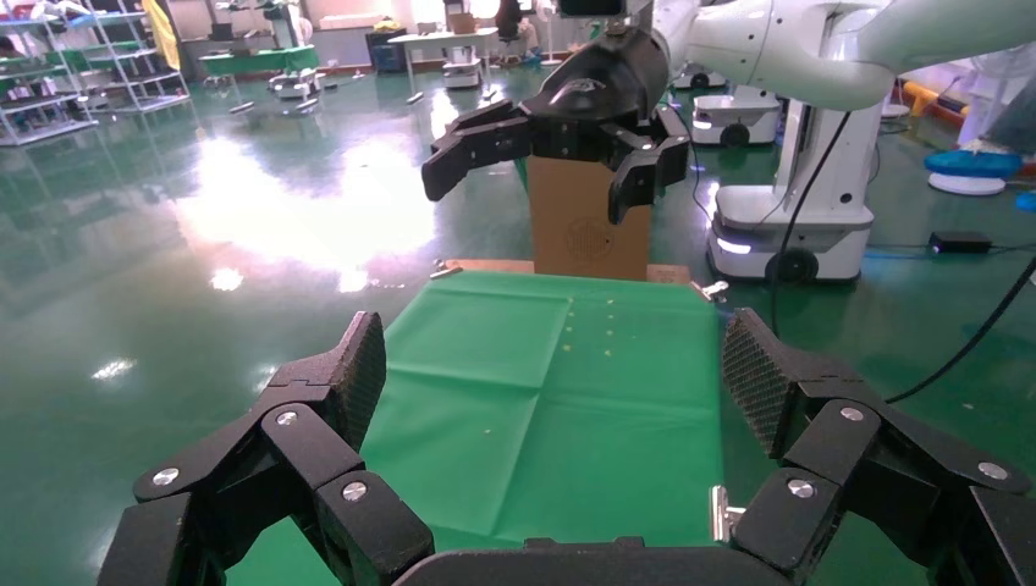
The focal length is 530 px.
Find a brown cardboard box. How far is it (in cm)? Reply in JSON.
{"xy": [584, 247], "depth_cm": 165.1}
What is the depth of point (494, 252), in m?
2.52
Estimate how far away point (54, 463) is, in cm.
152.8
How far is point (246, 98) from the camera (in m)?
5.19
